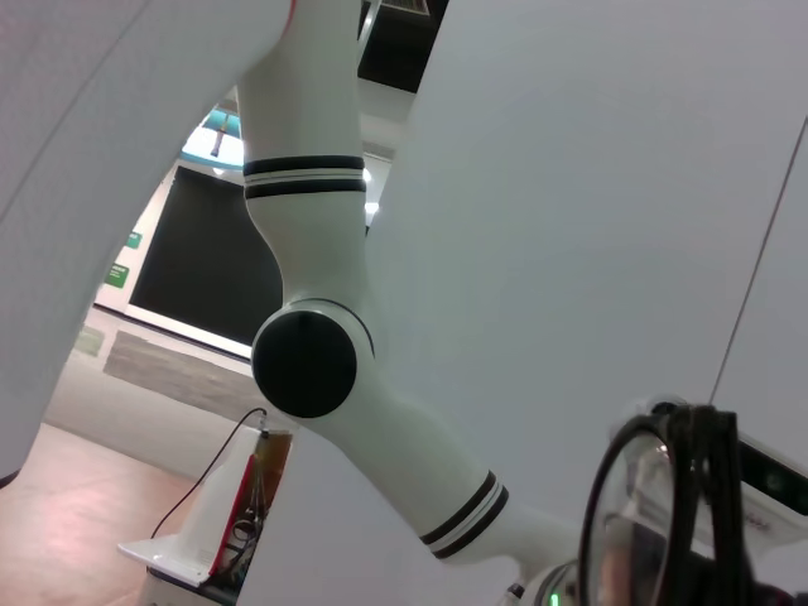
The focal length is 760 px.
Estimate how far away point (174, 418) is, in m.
3.180
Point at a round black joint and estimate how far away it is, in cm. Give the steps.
Pixel: (304, 356)
Opposite edges: (267, 326), (343, 401)
Apparent size = sqrt((343 - 267)**2 + (401 - 326)**2) = 107 px
Real size ~ 5.1 cm
Distance = focal length * real size / apparent size = 760 * 5.1 / 107 = 36.2 cm
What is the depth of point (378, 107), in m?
4.151
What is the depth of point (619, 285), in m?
0.694
